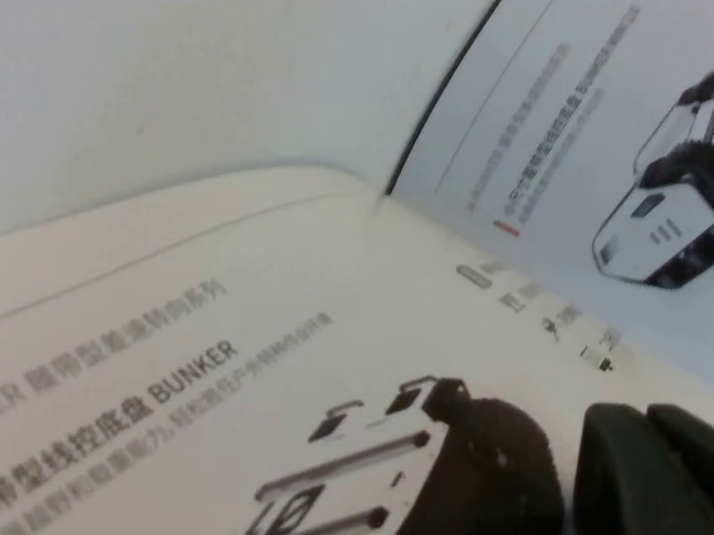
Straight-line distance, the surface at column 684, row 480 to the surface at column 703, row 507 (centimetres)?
0.6 cm
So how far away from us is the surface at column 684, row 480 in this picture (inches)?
3.5 in
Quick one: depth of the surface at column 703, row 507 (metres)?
0.083 m
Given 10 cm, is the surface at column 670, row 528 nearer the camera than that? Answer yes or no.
Yes
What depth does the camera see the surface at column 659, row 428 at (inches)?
4.0 in
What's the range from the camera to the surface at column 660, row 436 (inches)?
3.9 in
